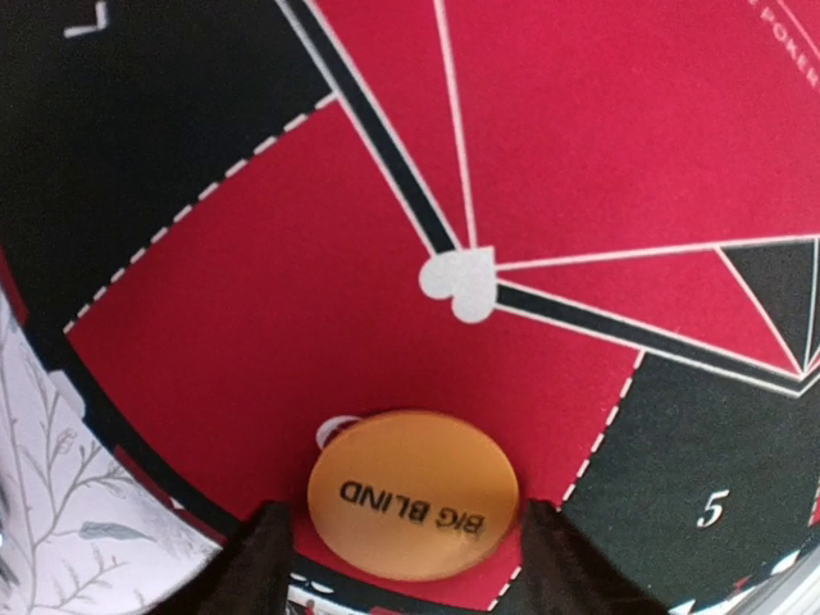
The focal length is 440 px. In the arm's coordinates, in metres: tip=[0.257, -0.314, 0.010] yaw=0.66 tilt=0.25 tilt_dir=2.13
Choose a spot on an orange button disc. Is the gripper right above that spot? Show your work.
Orange button disc: at (414, 492)
Going straight down, the gripper lands at: (407, 522)
Gap right in the picture ~ 0.002 m
Gap up in the picture ~ 0.009 m
Picture right, in the arm's axes = (cos(yaw), sin(yaw)) = (cos(0.66), sin(0.66)) = (0.790, 0.613)
Picture up, in the arm's axes = (-sin(yaw), cos(yaw)) = (-0.613, 0.790)
Move = gap right * picture right + gap up * picture up = 0.002 * (0.790, 0.613) + 0.009 * (-0.613, 0.790) = (-0.004, 0.008) m
New position = tip + move = (0.257, -0.314) + (-0.004, 0.008) = (0.253, -0.306) m
Length of the move = sqrt((-0.004)**2 + 0.008**2) = 0.009 m
Lined up (within 0.02 m)? 0.009 < 0.02, so yes
